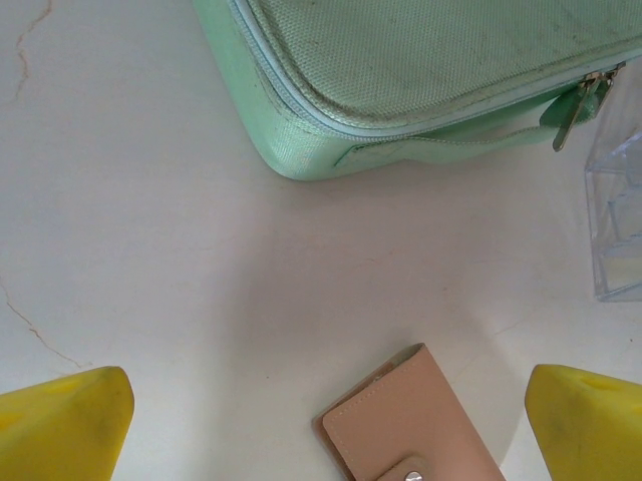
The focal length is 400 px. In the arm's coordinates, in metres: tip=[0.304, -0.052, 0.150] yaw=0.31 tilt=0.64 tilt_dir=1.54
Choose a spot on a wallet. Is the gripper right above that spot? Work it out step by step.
Wallet: pixel (399, 428)
Going straight down, the gripper lands at: (271, 336)
Offset right in the picture ≈ 0.067 m
Offset up in the picture ≈ -0.050 m
Picture right, in the arm's axes = (cos(yaw), sin(yaw)) = (cos(0.31), sin(0.31)) = (0.952, 0.305)
Picture up, in the arm's axes = (-sin(yaw), cos(yaw)) = (-0.305, 0.952)
Move = offset right · picture right + offset up · picture up = 0.067 · (0.952, 0.305) + (-0.050) · (-0.305, 0.952) = (0.079, -0.027) m
New position = tip + move = (0.304, -0.052) + (0.079, -0.027) = (0.383, -0.079) m
Distance to move = √(0.079² + (-0.027)²) = 0.083 m
Lined up (within 0.02 m)? 0.083 ≥ 0.02, so no
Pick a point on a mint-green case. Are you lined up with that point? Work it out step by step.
Mint-green case: pixel (344, 87)
Going straight down, the gripper lands at: (271, 336)
Offset right in the picture ≈ 0.018 m
Offset up in the picture ≈ 0.100 m
Picture right, in the arm's axes = (cos(yaw), sin(yaw)) = (cos(0.31), sin(0.31)) = (0.952, 0.305)
Picture up, in the arm's axes = (-sin(yaw), cos(yaw)) = (-0.305, 0.952)
Move = offset right · picture right + offset up · picture up = 0.018 · (0.952, 0.305) + 0.100 · (-0.305, 0.952) = (-0.013, 0.101) m
New position = tip + move = (0.304, -0.052) + (-0.013, 0.101) = (0.291, 0.049) m
Distance to move = √((-0.013)² + 0.101²) = 0.102 m
Lined up (within 0.02 m)? 0.102 ≥ 0.02, so no
